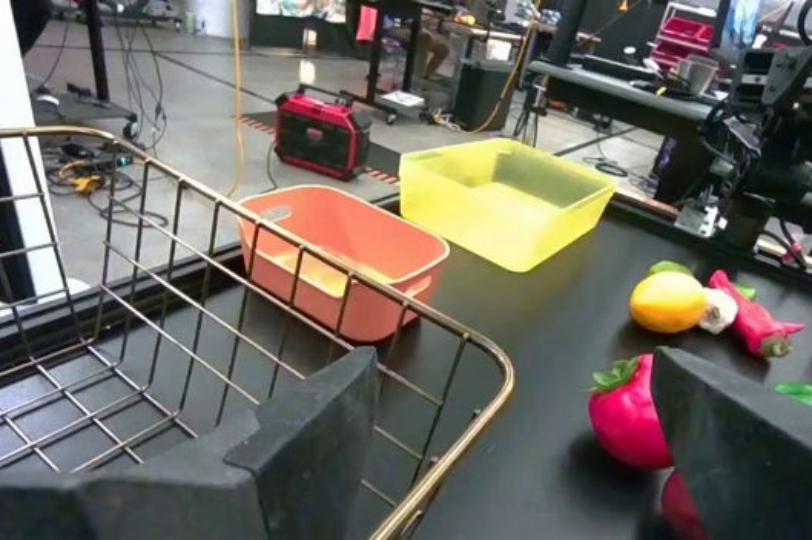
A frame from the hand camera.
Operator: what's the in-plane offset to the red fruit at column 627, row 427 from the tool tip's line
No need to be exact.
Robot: 8 centimetres right, 12 centimetres down
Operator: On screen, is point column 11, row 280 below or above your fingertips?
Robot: above
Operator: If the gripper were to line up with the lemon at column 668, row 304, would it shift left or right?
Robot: right
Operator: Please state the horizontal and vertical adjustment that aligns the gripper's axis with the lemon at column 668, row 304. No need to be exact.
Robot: 16 centimetres right, 12 centimetres down
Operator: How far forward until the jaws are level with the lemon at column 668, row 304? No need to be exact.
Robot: about 31 centimetres
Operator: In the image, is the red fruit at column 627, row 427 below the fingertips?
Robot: yes
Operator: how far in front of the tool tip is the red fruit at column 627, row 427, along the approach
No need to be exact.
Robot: about 14 centimetres
